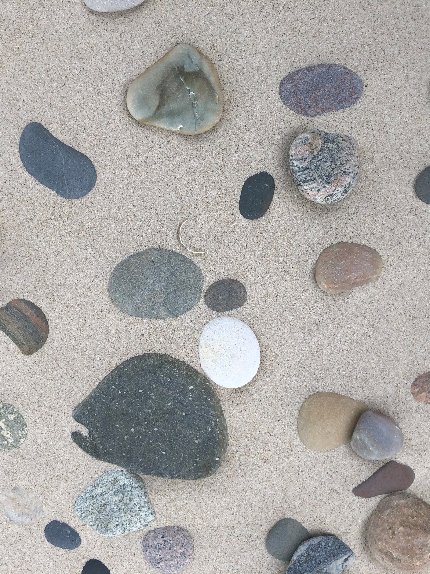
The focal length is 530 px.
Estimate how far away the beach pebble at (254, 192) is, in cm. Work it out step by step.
Edge pixels: (264, 171), (249, 219)
True size ≈ 3.5 cm
Size in pixels = √((264 - 249)² + (219 - 171)²) = 50 px
Depth = focal length × true size / size in pixels = 530 × 3.5 / 50 = 37.1 cm
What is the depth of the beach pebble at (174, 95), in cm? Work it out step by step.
Edge pixels: (126, 95), (223, 95)
True size ≈ 6.5 cm
Size in pixels = 223 - 126 = 97 px
Depth = focal length × true size / size in pixels = 530 × 6.5 / 97 = 35.5 cm
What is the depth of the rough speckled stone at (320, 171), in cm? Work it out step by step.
Edge pixels: (323, 131), (323, 203)
True size ≈ 4.8 cm
Size in pixels = 203 - 131 = 72 px
Depth = focal length × true size / size in pixels = 530 × 4.8 / 72 = 35.3 cm
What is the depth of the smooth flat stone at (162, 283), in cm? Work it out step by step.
Edge pixels: (108, 282), (202, 282)
True size ≈ 6.6 cm
Size in pixels = 202 - 108 = 94 px
Depth = focal length × true size / size in pixels = 530 × 6.6 / 94 = 37.2 cm
